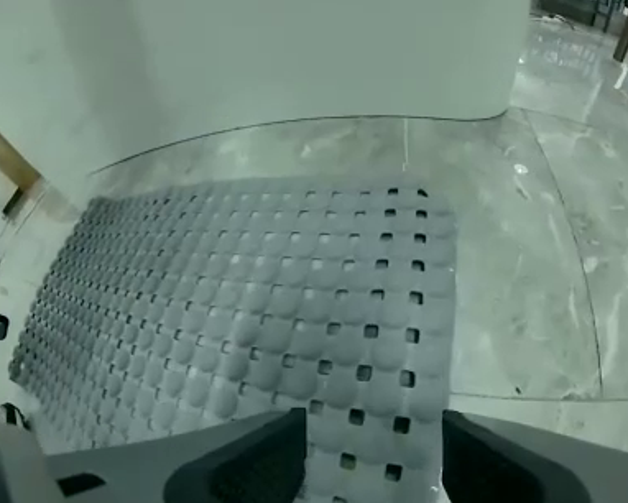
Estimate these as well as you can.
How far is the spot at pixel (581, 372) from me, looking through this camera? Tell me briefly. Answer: Somewhere near 9.4 cm.
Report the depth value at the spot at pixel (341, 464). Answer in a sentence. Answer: That's 11.5 cm.
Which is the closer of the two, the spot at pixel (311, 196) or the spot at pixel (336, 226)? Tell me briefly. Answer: The spot at pixel (336, 226), by the look of it.
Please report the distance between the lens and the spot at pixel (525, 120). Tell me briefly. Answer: About 25.7 cm from the camera.
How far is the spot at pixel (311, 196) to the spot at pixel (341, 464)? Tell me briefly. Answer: Straight line: 23.1 cm.
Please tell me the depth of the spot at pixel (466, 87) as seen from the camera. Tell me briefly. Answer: Maybe 24.8 cm.
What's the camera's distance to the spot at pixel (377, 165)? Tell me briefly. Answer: Approximately 26.1 cm.
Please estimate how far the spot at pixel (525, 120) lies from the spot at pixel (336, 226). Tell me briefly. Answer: roughly 31.9 cm
